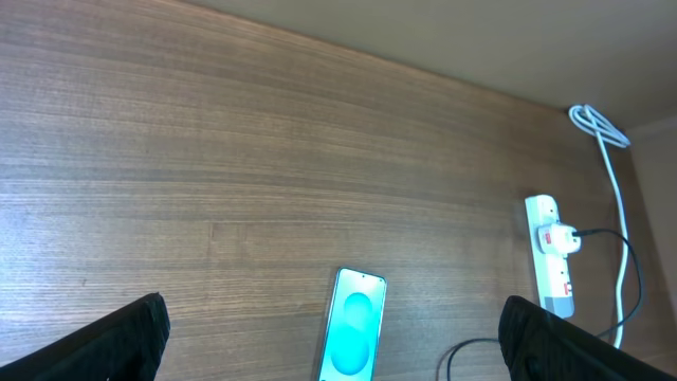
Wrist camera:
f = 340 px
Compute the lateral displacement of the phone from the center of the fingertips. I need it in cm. right 2.4
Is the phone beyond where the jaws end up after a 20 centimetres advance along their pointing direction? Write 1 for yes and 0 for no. 1
